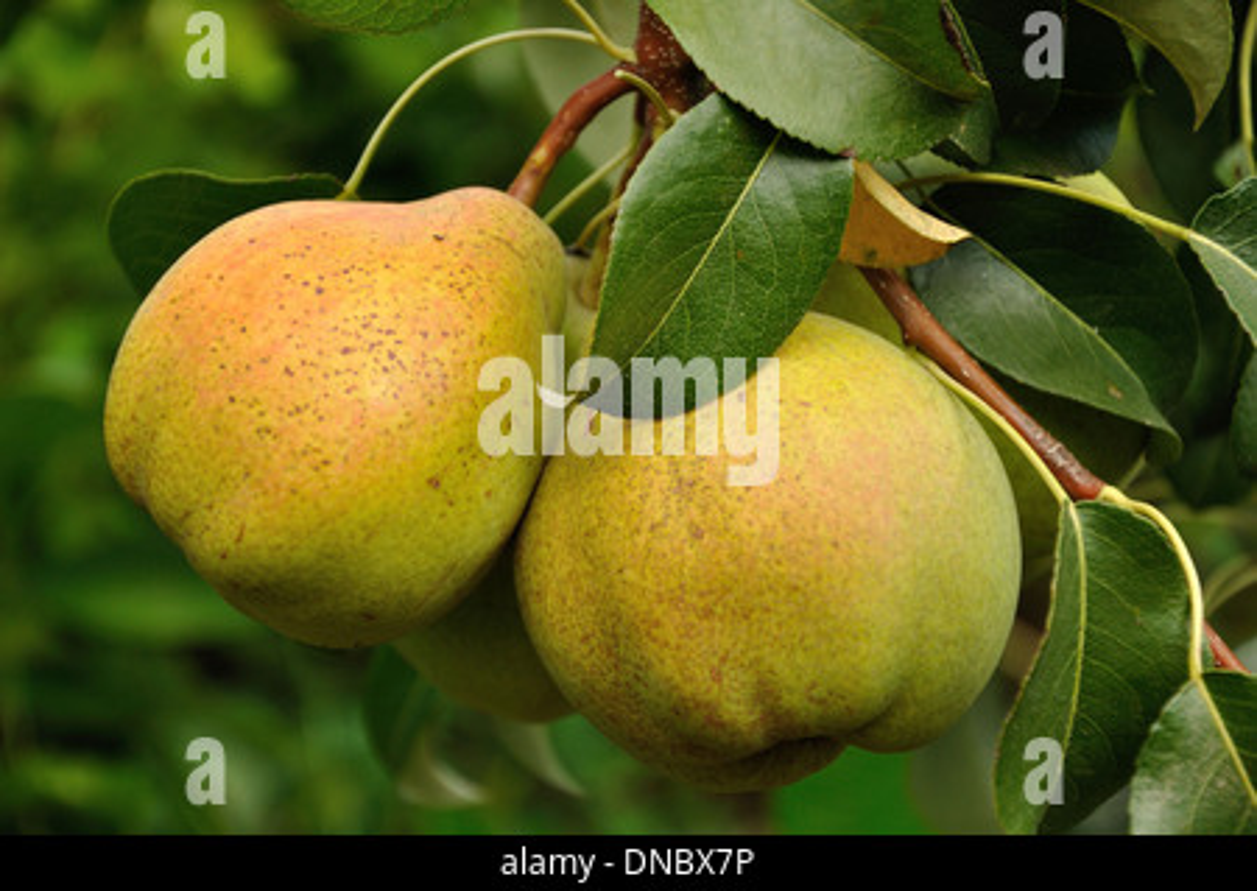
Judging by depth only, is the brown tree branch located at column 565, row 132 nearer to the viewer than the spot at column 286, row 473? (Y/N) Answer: N
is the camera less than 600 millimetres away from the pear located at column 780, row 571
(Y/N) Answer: Y
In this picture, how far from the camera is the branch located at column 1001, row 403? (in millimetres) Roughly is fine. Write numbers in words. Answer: Three hundred twenty-two millimetres
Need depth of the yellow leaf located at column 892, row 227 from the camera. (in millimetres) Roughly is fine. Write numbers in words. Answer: Three hundred nineteen millimetres
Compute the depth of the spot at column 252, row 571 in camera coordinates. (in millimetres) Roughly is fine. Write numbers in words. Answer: Three hundred five millimetres
